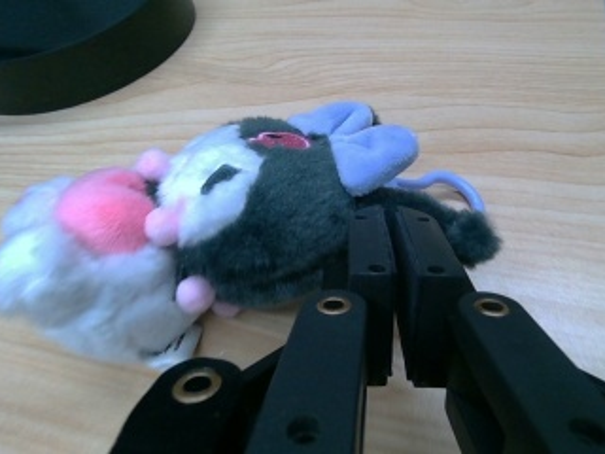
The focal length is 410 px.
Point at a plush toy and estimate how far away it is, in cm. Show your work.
Position in the image: (180, 235)
Endpoints: (200, 137), (255, 306)
Size in the image = √((255 − 200)² + (306 − 137)²) = 178 px
Physical size ≈ 4.7 cm
Distance from the camera = focal length × physical size ÷ size in the image = 410 × 4.7 ÷ 178 = 10.8 cm
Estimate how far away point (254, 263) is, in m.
0.107
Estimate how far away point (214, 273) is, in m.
0.109
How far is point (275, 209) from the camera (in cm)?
10.8
